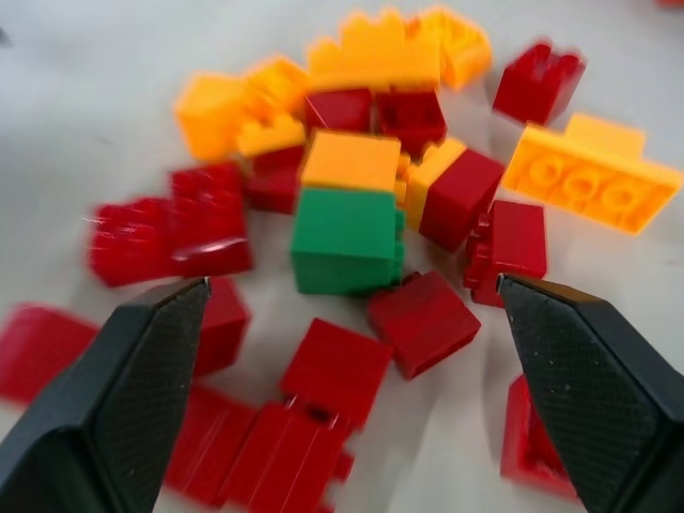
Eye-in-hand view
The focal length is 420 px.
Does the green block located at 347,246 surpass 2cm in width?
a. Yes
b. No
a

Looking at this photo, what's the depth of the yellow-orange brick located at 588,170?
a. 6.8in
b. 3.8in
a

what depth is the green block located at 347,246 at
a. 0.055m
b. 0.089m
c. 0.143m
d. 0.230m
c

